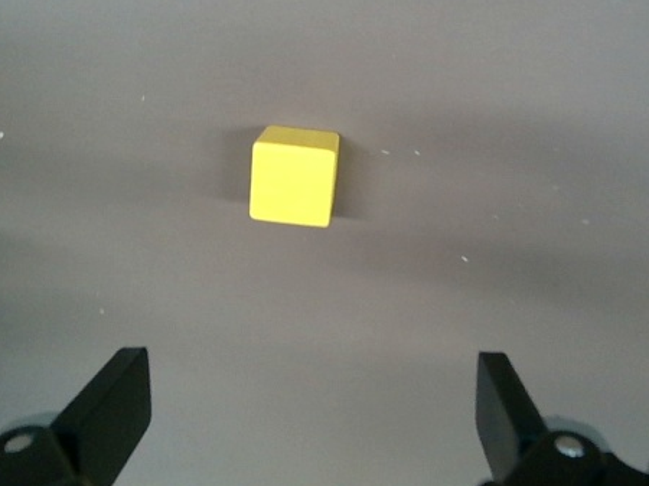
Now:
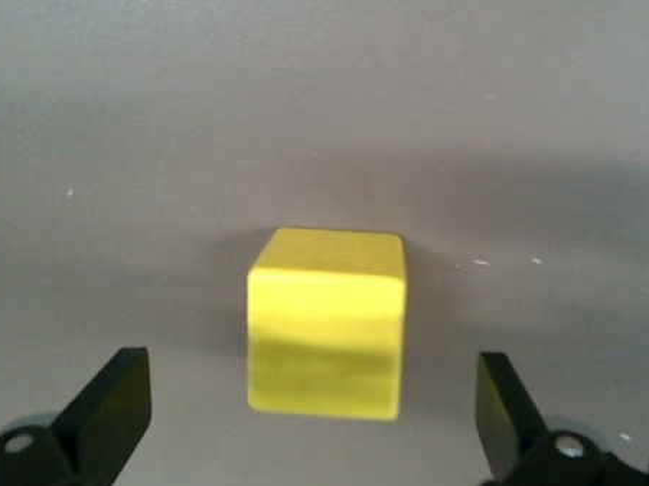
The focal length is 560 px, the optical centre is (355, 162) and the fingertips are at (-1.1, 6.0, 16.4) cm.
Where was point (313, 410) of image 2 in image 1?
[284, 220]
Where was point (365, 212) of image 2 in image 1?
[320, 119]
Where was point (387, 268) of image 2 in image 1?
[327, 146]
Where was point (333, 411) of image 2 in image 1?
[295, 221]
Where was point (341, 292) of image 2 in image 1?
[302, 156]
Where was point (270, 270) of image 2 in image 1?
[265, 143]
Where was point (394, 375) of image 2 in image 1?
[328, 201]
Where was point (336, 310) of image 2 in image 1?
[299, 165]
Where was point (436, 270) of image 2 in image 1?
[358, 154]
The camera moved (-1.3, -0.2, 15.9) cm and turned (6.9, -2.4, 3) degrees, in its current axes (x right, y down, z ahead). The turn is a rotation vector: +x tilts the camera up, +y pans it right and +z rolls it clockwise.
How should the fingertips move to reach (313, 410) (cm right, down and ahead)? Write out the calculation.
In image 1: (284, 220)
Lens distortion: small
Corrected for the turn = (284, 220) rotated by (-6.9, 2.4, -3) degrees = (312, 292)
Shift in y = 292 − 410 = -118 px
Pixels from centre = 292 − 162 = 130 px
Depth = (focal length × move down − pixels from centre × move ahead) / shift = (560 × (-0.2) − 130 × 15.9) / (-118) = (-112 − 2067) / (-118) = -2179 / (-118) = 18.5 cm
Right of the camera = (x − centre x) × depth / focal length = (313 − 355) × 18.5 / 560 = -1.4 cm
Down from the camera = (y − centre y) × depth / focal length = (410 − 162) × 18.5 / 560 = 8.2 cm
From the fingertips = (right, down, depth) − fingertips = (-1.4, 8.2, 18.5) − (-1.1, 6.0, 16.4) = (-0.3, 2.2, 2.1) cm
Between the fingers? no
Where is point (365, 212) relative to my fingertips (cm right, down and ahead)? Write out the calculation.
In image 1: (320, 119)
Lens distortion: small
Corrected for the turn = (320, 119) rotated by (-6.9, 2.4, -3) degrees = (343, 188)
Shift in y = 188 − 212 = -24 px
Pixels from centre = 188 − 162 = 26 px
Depth = (focal length × move down − pixels from centre × move ahead) / shift = (560 × (-0.2) − 26 × 15.9) / (-24) = (-112 − 413.4) / (-24) = -525.4 / (-24) = 21.9 cm
Right of the camera = (x − centre x) × depth / focal length = (365 − 355) × 21.9 / 560 = 0.4 cm
Down from the camera = (y − centre y) × depth / focal length = (212 − 162) × 21.9 / 560 = 2.0 cm
From the fingertips = (right, down, depth) − fingertips = (0.4, 2.0, 21.9) − (-1.1, 6.0, 16.4) = (1.5, -4.0, 5.5) cm
Between the fingers? no
